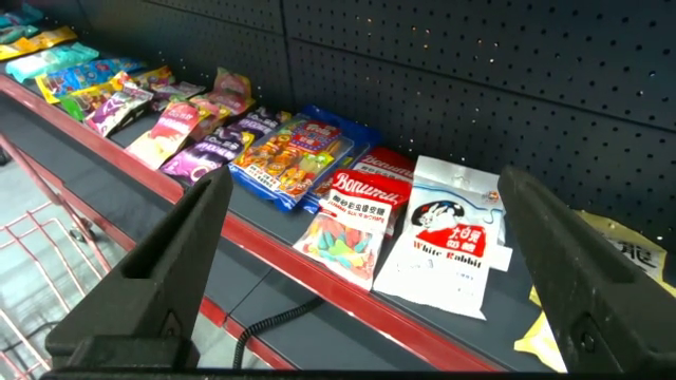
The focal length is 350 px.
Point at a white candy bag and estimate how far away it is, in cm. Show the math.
Location: (437, 264)
Edges: (404, 224), (503, 252)
Apparent size = sqrt((503 - 404)^2 + (252 - 224)^2) = 103 px
True size: about 13.3 cm
Distance = focal length * true size / apparent size = 350 * 13.3 / 103 = 45.2 cm
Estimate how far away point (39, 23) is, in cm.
120.2
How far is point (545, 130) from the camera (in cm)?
50.1
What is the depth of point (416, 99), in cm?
58.4
